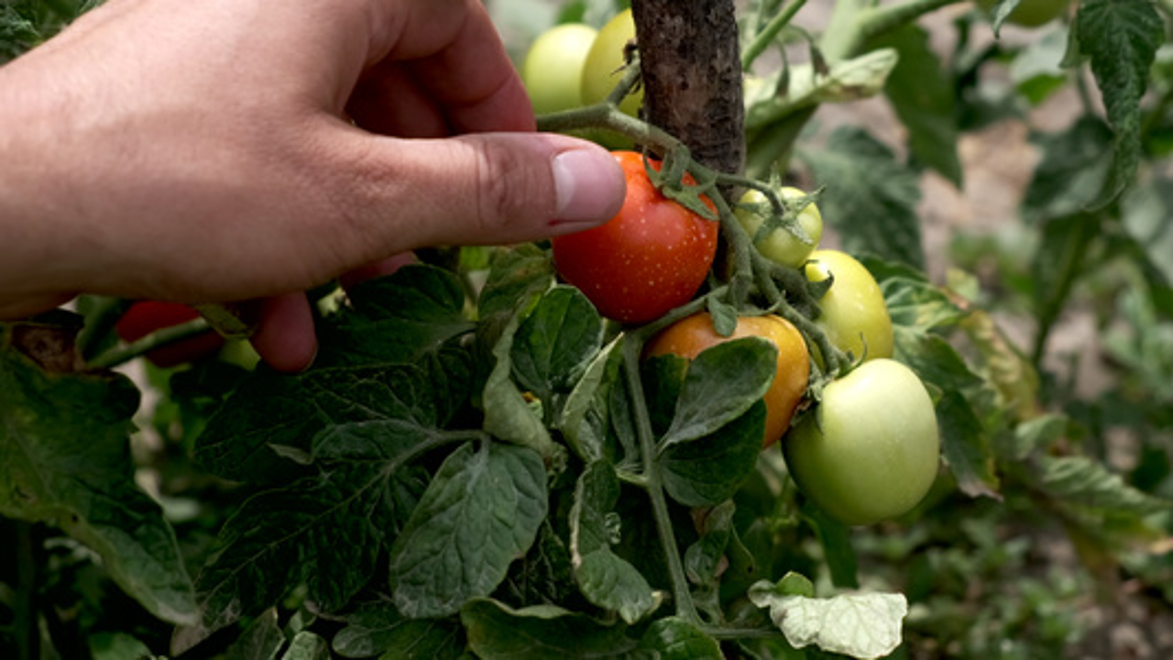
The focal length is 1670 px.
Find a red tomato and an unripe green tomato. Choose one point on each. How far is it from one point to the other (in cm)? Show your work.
Red tomato: pixel (639, 251), depth ≈ 39.4 cm
Unripe green tomato: pixel (868, 445), depth ≈ 39.6 cm
Difference in the image plane ≈ 7.1 cm
Depth difference = 39.6 − 39.4 = 0.2 cm
Distance = √(difference in the image plane² + depth difference²) = √(7.1² + 0.2²) = 7.1 cm
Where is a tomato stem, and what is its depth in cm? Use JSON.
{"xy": [656, 482], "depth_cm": 38.7}
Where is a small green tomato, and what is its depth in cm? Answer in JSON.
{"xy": [780, 236], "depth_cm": 41.0}
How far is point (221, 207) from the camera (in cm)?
35.1
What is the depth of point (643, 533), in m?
0.394
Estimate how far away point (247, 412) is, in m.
0.389
